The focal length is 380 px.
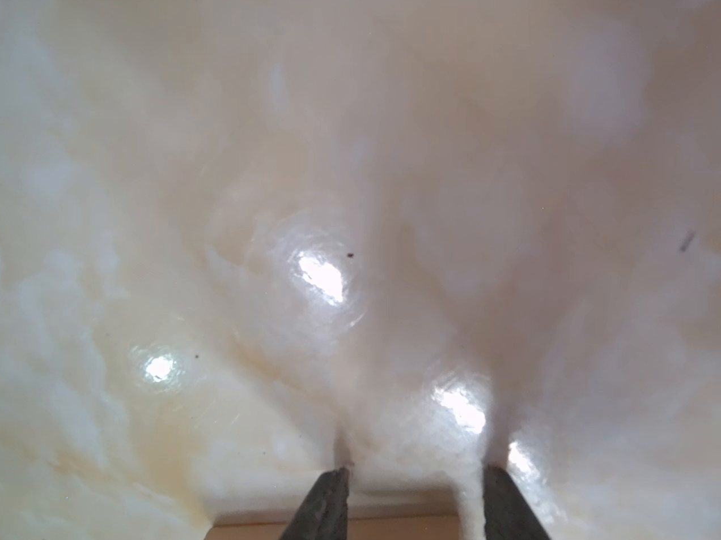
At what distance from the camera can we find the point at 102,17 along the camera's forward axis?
7.0 cm

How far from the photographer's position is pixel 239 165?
74 mm

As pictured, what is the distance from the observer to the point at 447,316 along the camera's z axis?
0.245ft

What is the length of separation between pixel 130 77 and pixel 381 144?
4.5 centimetres

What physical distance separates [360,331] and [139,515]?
9.7cm

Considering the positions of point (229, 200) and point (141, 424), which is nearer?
point (229, 200)

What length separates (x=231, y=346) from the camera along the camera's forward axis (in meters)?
0.090

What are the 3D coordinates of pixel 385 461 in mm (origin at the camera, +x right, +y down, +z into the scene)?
(7, 45, 93)

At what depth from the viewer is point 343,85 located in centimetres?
6.4

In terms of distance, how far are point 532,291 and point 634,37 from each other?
4.1 centimetres

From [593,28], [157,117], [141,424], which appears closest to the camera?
[593,28]

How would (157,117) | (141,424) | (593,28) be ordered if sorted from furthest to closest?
(141,424), (157,117), (593,28)

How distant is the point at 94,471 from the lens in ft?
0.387

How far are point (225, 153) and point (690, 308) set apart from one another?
0.090 metres

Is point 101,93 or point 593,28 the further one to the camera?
point 101,93

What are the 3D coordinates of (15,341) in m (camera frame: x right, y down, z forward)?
(-0.083, 0.017, 0.104)

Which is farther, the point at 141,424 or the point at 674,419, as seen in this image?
the point at 141,424

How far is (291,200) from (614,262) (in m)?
0.061

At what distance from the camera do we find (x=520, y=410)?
79 mm

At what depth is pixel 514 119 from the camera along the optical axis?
60mm

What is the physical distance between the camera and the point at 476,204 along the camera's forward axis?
0.066 metres

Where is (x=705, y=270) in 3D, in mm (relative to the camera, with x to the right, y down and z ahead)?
(62, 0, 60)

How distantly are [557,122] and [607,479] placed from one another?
7.7 centimetres
